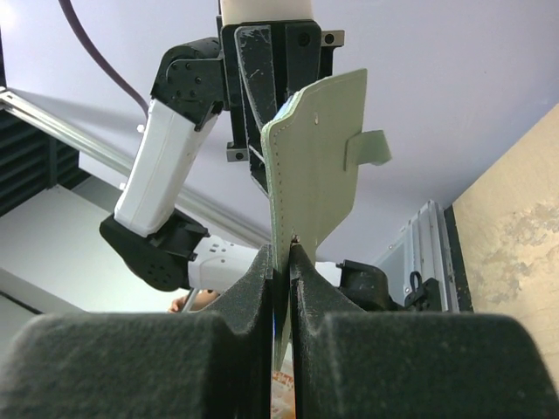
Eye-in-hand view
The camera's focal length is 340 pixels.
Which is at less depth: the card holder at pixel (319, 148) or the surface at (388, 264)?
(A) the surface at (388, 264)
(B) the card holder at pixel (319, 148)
B
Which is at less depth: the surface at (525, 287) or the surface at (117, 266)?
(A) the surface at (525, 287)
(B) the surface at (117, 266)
A
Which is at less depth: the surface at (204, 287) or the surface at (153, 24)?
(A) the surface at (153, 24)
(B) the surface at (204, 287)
B
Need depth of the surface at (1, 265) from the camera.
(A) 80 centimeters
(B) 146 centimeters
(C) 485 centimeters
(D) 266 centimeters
D
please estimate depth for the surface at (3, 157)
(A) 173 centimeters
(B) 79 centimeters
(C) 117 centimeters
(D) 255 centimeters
D
